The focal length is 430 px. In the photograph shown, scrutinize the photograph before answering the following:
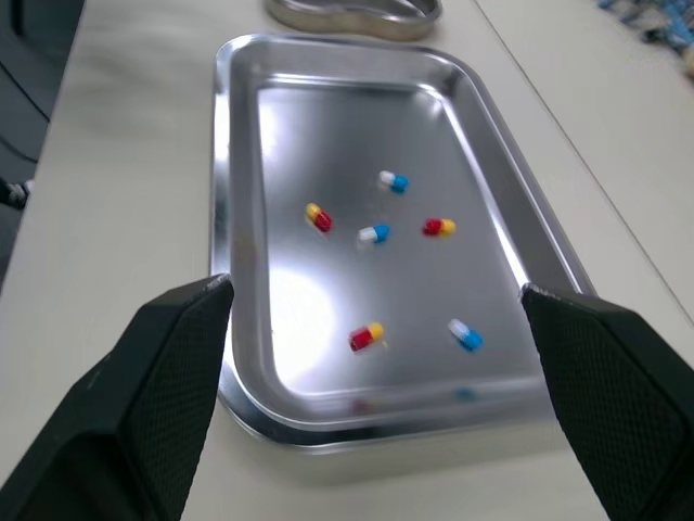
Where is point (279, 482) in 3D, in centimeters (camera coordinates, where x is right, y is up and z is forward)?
(-2.7, -9.0, 17.5)

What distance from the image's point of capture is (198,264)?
230mm

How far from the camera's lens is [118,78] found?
29.8 centimetres

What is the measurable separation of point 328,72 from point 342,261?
18.1cm

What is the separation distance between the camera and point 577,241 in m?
0.290

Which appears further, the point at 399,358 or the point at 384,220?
the point at 384,220

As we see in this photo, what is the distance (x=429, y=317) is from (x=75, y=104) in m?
0.268

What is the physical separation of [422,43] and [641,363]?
40.0 cm

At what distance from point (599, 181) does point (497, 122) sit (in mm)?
100

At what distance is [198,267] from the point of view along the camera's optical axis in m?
0.229

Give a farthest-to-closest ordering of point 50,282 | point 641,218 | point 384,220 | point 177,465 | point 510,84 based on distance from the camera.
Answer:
point 510,84, point 641,218, point 384,220, point 50,282, point 177,465

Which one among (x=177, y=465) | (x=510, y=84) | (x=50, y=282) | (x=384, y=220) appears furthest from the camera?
(x=510, y=84)

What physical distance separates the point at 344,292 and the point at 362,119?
0.153 metres

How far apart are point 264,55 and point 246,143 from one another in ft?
0.324

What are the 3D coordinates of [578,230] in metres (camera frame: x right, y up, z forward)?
(0.167, 0.025, 0.297)

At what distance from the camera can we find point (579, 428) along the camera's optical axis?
7.9cm

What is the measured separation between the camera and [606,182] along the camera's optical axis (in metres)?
0.335

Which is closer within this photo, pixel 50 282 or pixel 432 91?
pixel 50 282

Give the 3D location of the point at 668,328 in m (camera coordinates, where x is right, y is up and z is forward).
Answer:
(0.208, -0.040, 0.265)

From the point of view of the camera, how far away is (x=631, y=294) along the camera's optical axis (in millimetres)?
274

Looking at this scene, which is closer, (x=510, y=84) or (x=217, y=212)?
(x=217, y=212)

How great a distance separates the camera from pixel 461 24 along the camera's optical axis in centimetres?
43.5

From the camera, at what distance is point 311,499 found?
173 mm
